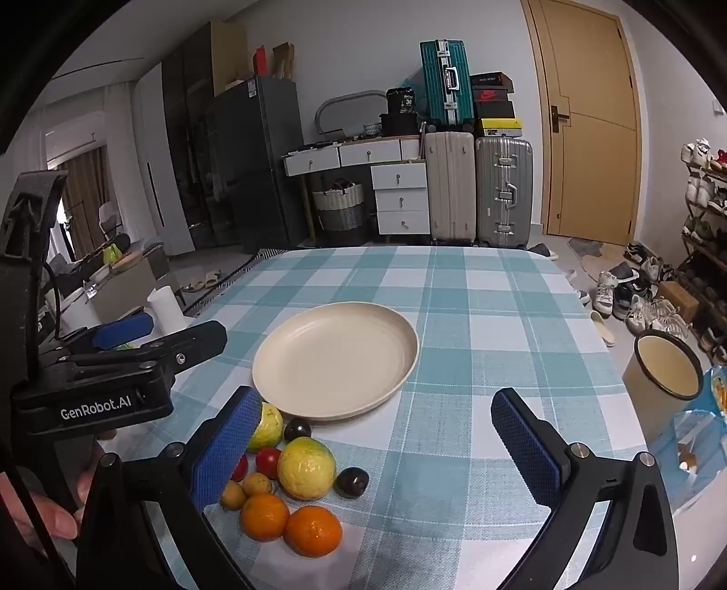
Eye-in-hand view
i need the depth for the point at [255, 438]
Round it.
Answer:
21 cm
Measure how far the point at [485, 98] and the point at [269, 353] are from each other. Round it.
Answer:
187 cm
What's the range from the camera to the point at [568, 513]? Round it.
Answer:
4 cm
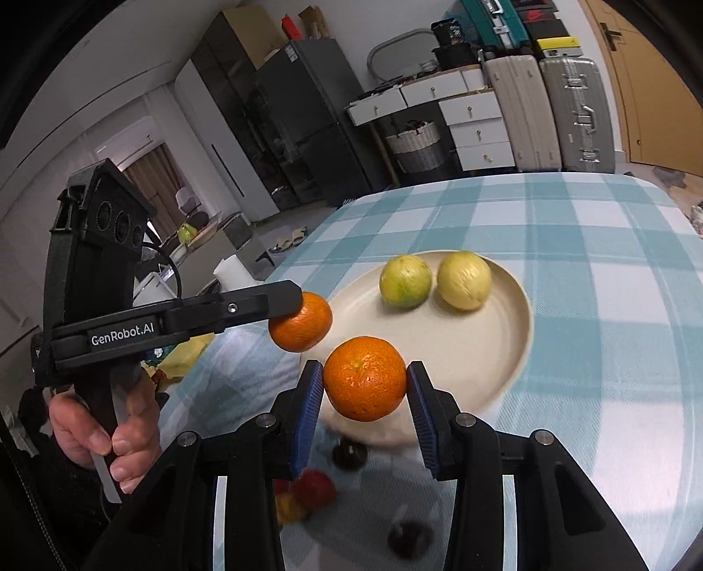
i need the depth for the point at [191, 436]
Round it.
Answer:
7 cm
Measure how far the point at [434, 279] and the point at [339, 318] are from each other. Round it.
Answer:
10 cm
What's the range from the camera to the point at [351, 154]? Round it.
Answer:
176 cm
